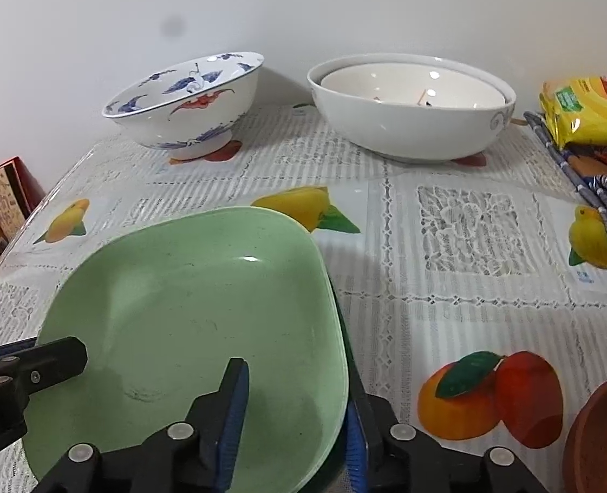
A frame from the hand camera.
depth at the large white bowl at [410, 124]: 22.2 centimeters
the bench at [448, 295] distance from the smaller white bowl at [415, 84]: 27.1 centimeters
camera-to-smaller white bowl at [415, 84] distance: 33.6 centimeters
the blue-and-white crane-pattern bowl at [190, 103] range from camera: 25.6 centimeters
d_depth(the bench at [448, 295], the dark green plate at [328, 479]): 9.7 centimeters
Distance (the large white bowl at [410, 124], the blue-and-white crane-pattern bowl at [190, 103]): 17.7 centimeters
